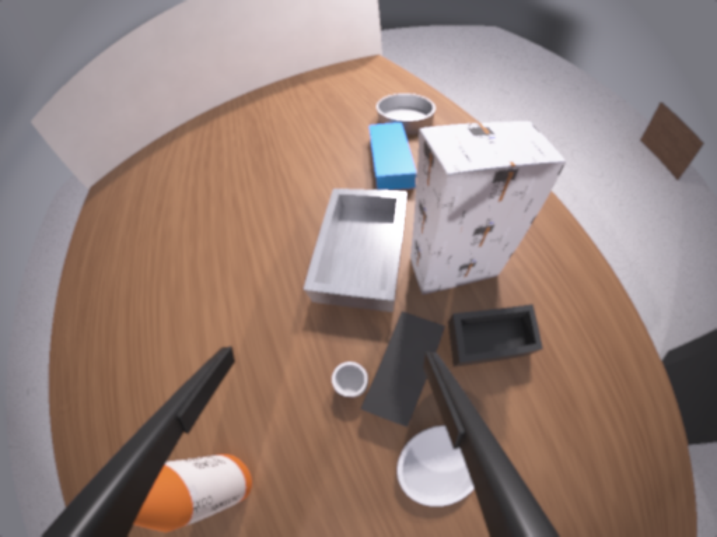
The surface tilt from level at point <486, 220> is 90 deg.
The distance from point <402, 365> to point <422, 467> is 10.3 centimeters.
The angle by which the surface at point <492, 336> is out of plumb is 90 deg.
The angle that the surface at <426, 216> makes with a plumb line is 0 deg.
